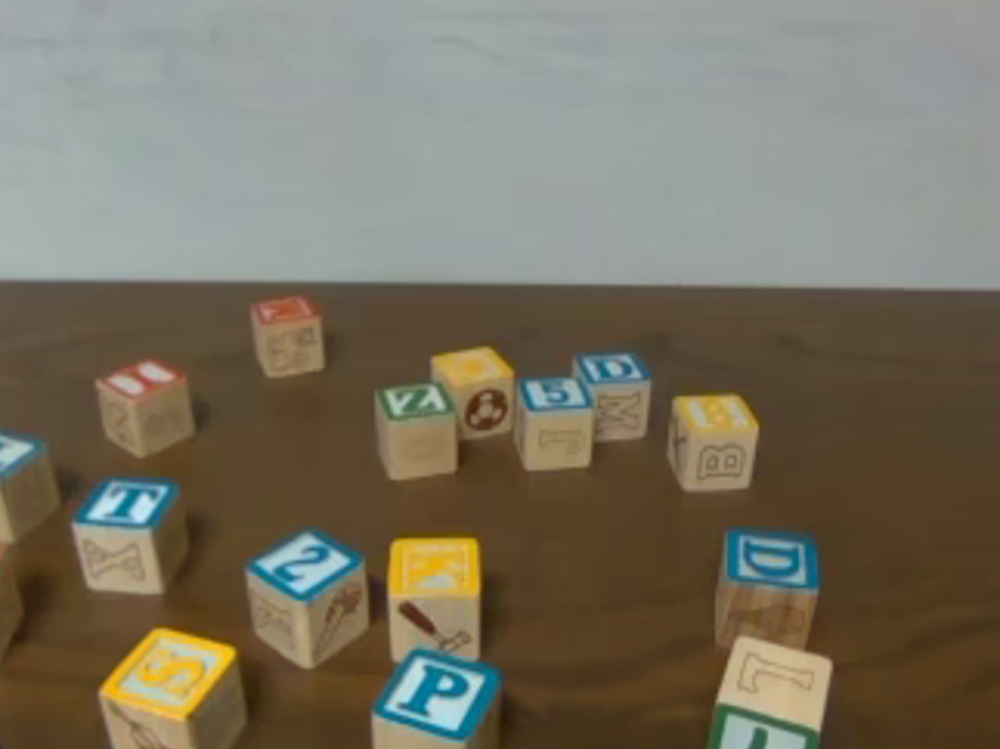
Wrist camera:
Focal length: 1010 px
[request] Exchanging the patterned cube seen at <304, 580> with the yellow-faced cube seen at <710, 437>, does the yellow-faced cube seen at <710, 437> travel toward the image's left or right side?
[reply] left
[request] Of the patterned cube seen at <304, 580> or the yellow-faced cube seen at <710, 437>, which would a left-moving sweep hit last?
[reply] the patterned cube
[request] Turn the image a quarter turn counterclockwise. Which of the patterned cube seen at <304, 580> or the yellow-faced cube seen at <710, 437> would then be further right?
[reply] the patterned cube
